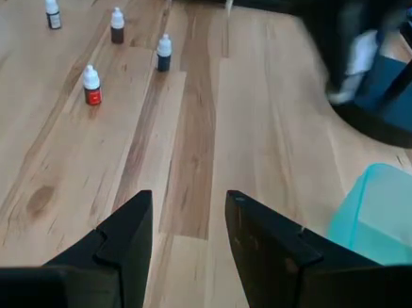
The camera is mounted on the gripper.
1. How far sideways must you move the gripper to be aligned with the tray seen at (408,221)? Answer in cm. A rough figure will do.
Around 21 cm to the right.
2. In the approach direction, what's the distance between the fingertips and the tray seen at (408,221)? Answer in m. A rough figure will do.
0.13 m in the pointing direction.
